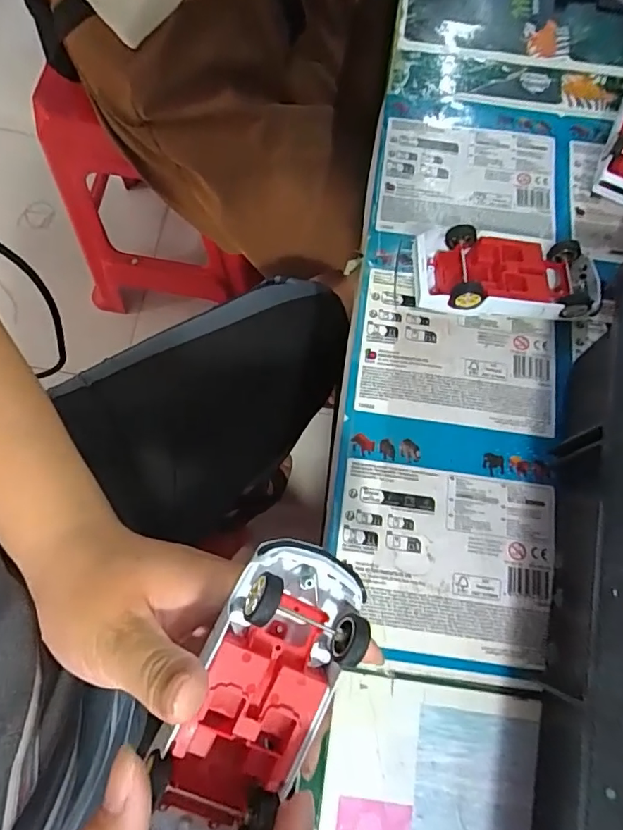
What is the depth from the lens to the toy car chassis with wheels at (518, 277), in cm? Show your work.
Edge pixels: (414, 266), (599, 277)
Actual span across the line of sight ≈ 12.8 cm
Span in the image = √((599 − 414)² + (277 − 266)²) = 185 px
Focal length ≈ 500 px
Distance = focal length × actual span ÷ span in the image = 500 × 12.8 ÷ 185 = 34.6 cm
